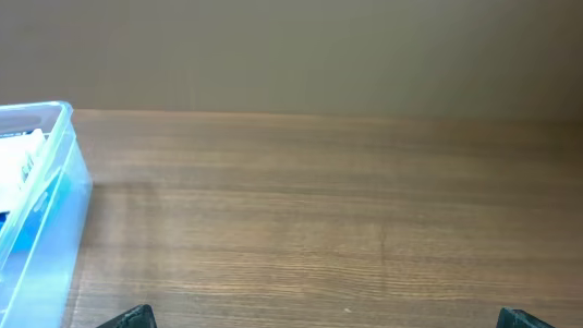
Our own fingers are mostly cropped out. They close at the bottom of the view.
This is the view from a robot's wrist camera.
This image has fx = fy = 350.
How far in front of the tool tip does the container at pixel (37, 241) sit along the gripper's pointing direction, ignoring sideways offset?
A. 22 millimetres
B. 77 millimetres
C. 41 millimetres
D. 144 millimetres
D.
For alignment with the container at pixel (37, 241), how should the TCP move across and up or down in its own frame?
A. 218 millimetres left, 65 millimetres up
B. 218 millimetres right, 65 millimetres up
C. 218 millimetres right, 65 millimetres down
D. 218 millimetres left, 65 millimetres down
D.
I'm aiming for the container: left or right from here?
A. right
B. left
B.
